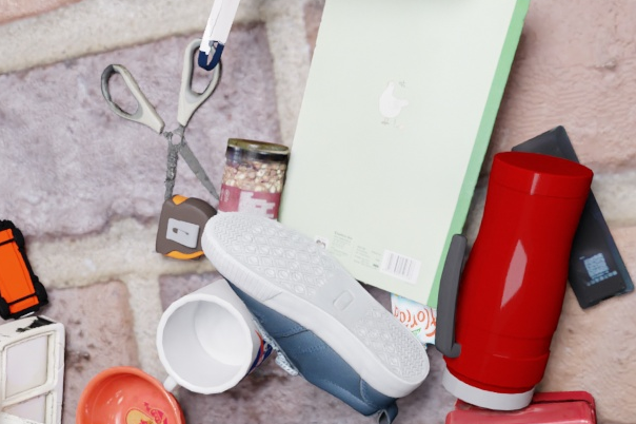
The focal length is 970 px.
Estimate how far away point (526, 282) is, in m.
0.74
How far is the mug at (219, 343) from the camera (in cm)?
90.4
